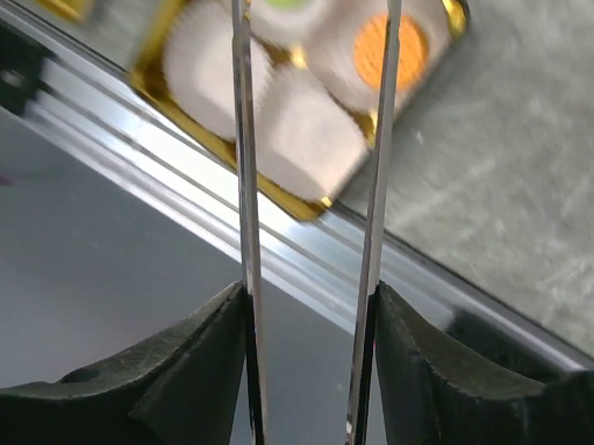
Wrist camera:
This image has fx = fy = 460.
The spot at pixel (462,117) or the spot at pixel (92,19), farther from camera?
the spot at pixel (92,19)
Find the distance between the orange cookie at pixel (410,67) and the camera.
Maybe 0.297 m.
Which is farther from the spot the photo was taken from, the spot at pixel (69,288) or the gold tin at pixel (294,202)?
The spot at pixel (69,288) lies farther out.
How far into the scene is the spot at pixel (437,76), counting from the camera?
0.309 m.
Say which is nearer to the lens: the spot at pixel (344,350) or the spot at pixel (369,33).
The spot at pixel (369,33), I think.
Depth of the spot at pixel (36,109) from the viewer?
I'd say 0.433 m.
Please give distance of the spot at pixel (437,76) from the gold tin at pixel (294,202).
~0.133 m
